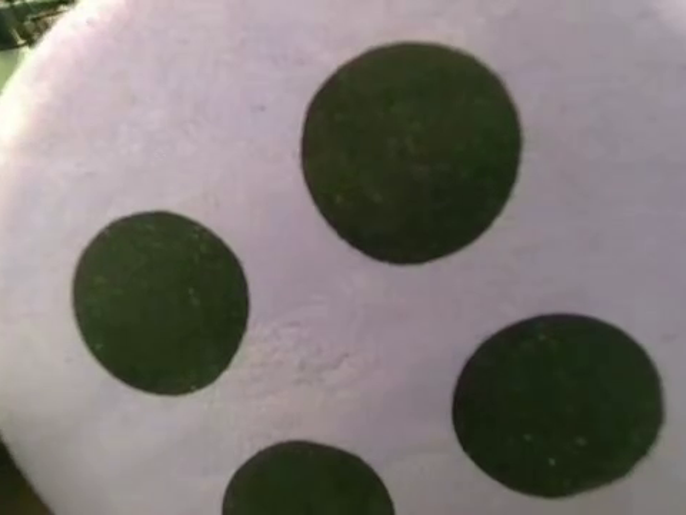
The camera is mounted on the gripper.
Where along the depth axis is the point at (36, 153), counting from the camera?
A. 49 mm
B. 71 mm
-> A.
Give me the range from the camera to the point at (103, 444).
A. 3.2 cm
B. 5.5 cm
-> B.
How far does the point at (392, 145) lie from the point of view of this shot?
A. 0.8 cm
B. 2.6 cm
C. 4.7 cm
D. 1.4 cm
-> C.
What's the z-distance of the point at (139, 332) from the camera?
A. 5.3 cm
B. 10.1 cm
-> A.
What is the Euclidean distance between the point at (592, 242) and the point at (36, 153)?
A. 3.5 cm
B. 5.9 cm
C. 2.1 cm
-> B.
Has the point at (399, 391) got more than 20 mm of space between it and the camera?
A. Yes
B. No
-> A.
